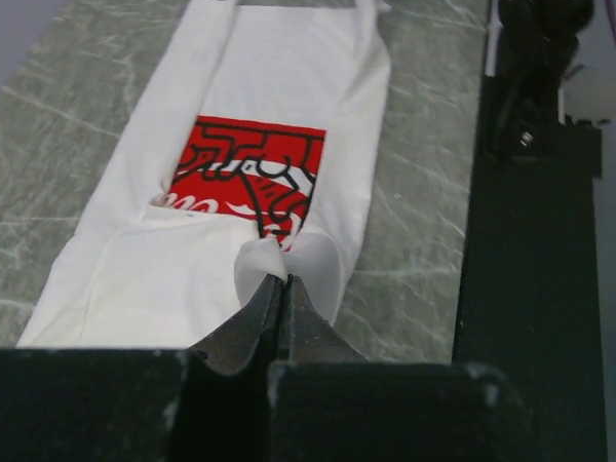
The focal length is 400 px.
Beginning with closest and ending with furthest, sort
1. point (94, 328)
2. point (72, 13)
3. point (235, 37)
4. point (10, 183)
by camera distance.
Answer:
point (94, 328)
point (10, 183)
point (235, 37)
point (72, 13)

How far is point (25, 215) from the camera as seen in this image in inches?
19.71

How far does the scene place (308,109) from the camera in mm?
511

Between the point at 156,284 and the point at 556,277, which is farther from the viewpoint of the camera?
the point at 156,284

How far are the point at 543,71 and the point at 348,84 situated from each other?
21.9cm

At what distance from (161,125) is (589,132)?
1.680ft

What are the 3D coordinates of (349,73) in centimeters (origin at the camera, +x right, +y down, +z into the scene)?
(5.5, -20.7, 53.1)

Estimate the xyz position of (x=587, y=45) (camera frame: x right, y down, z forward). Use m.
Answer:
(0.345, -0.229, 0.499)

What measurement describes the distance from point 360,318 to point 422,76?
0.323 m

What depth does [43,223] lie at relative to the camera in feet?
1.610

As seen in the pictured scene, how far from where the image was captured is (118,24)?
651mm

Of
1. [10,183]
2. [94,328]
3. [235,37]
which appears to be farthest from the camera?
[235,37]

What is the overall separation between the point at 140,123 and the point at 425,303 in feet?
1.410

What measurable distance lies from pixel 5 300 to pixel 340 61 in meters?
0.505

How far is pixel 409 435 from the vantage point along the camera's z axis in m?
0.030

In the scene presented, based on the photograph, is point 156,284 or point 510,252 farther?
point 156,284

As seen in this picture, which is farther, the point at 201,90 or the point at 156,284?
the point at 201,90

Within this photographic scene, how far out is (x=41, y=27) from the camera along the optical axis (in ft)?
2.214

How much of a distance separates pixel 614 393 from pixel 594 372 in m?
0.020

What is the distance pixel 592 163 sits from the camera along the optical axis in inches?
16.73

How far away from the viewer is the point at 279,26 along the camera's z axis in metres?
0.591

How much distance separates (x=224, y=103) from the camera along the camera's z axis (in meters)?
0.537

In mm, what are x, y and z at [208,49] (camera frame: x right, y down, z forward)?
(-144, -264, 584)
